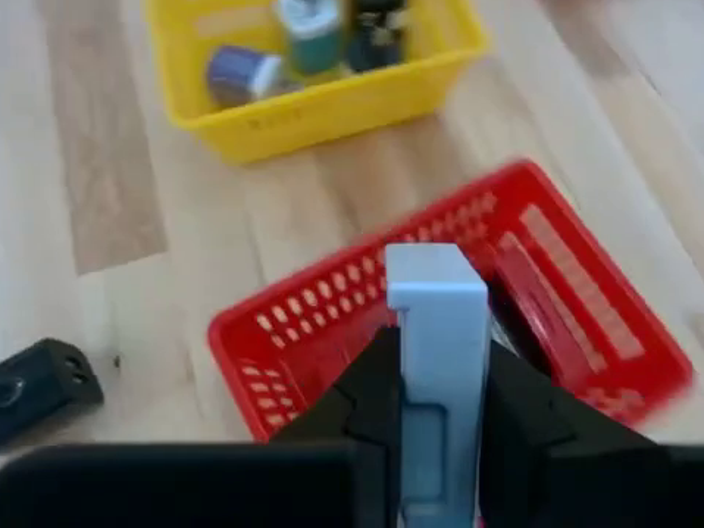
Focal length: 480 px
the flat pale-blue block at column 434, row 359 depth: 7.4 cm.
point-to-point distance the flat pale-blue block at column 434, row 359–the point at column 593, row 246: 14.5 cm.
lens-to-point at column 593, row 246 distance: 18.9 cm.
